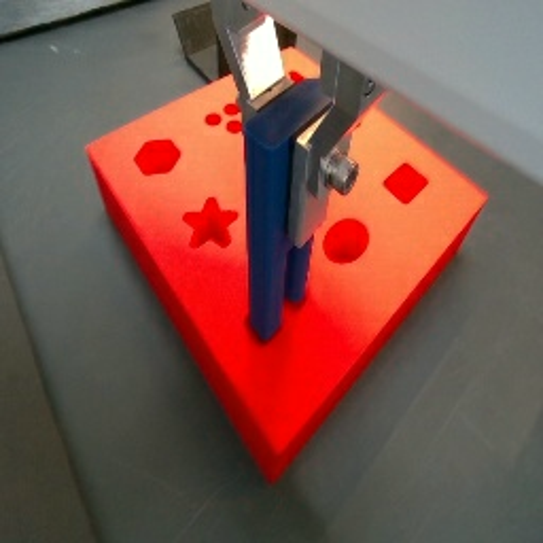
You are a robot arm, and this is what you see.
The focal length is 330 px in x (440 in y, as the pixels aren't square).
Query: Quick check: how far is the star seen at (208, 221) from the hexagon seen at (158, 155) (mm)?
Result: Approximately 76 mm.
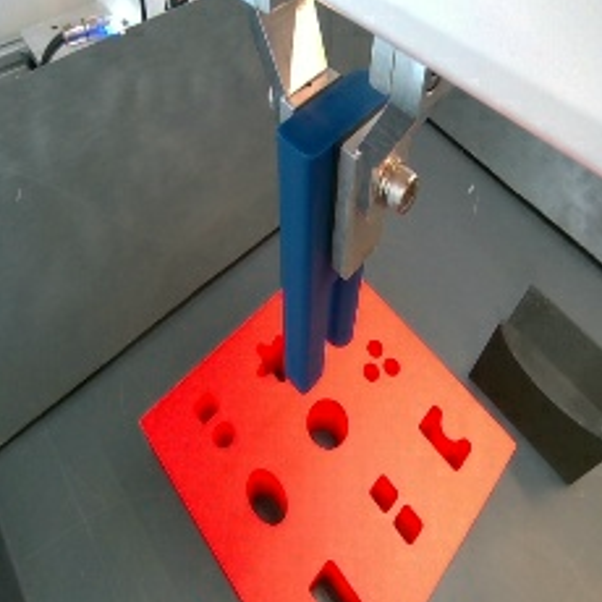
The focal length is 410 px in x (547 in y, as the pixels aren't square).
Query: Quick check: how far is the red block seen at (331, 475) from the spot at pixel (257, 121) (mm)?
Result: Approximately 312 mm.
